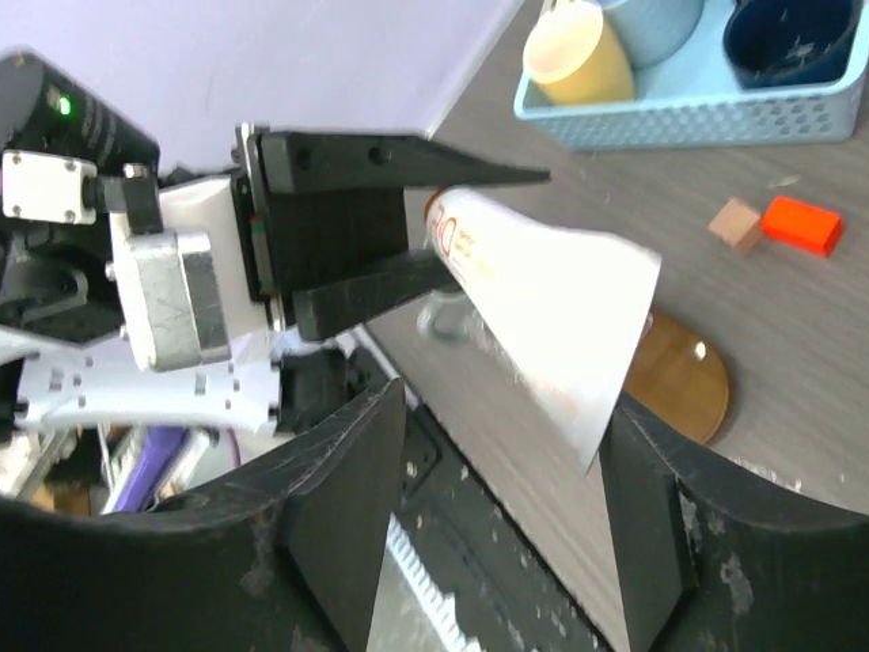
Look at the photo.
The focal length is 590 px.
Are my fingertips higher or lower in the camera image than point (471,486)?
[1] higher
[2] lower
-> 1
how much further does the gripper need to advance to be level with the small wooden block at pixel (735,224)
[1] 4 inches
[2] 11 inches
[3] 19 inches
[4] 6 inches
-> 2
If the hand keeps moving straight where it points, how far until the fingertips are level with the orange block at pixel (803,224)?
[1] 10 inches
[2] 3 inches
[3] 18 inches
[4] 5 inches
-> 1
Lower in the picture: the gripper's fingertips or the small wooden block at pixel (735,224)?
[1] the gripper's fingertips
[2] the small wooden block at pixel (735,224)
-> 1
